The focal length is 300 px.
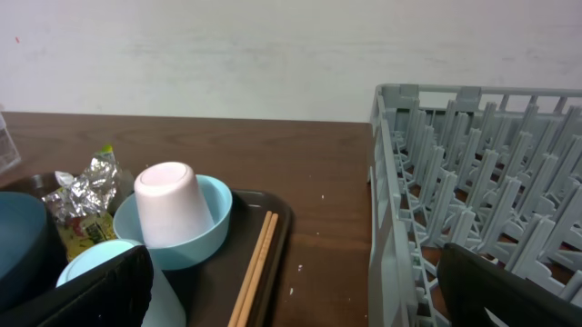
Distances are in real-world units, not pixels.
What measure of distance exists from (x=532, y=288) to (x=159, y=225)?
0.277 m

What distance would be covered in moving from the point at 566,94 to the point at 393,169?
37.4cm

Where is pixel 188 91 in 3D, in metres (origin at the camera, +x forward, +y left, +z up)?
(0.628, 0.212, 0.151)

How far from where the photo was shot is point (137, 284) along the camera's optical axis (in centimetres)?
8.8

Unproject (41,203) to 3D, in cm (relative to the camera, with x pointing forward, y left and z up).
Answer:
(31.4, 26.5, -4.5)

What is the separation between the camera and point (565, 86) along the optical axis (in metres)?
0.506

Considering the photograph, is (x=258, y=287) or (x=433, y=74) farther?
(x=433, y=74)

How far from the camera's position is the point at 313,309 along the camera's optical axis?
261 millimetres

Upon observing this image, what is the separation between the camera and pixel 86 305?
2.63 inches

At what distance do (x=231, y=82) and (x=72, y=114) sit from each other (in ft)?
1.368

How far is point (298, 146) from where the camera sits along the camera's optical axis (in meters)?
0.525

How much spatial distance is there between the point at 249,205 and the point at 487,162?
27.6 centimetres

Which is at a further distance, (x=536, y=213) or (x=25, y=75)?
(x=25, y=75)

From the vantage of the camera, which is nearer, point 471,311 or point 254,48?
point 471,311

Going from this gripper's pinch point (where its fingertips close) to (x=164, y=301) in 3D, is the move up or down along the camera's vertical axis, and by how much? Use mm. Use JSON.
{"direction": "down", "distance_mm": 71}

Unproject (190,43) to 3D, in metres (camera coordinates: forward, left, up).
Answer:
(0.576, 0.192, 0.234)

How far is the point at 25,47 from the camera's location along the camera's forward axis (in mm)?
639

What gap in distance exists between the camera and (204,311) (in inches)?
10.21

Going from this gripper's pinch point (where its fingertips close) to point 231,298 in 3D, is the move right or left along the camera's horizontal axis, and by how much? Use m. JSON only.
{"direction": "left", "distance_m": 0.052}

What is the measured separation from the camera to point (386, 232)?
0.226 m

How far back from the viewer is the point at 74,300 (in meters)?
0.063

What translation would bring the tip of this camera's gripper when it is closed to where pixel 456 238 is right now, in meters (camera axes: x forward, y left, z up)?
(0.147, -0.138, -0.028)

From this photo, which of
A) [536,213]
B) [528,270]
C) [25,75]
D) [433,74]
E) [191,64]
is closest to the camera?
[528,270]

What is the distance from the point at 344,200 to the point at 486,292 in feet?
1.052

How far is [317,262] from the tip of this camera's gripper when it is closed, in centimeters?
22.5

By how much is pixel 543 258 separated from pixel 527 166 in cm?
18.8

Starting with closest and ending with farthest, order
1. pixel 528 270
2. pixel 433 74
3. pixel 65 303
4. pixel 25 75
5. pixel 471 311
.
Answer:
1. pixel 65 303
2. pixel 471 311
3. pixel 528 270
4. pixel 433 74
5. pixel 25 75
